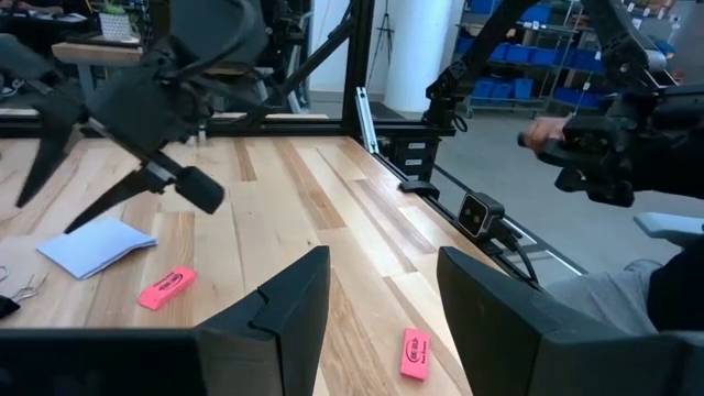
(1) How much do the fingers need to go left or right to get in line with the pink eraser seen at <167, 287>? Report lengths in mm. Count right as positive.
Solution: -171
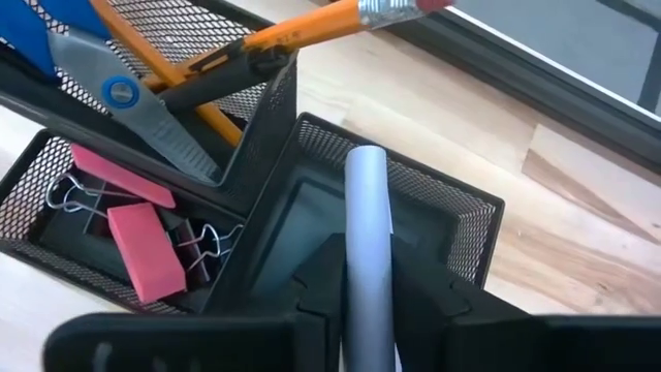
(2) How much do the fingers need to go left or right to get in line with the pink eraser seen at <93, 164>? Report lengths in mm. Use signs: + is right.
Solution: -122
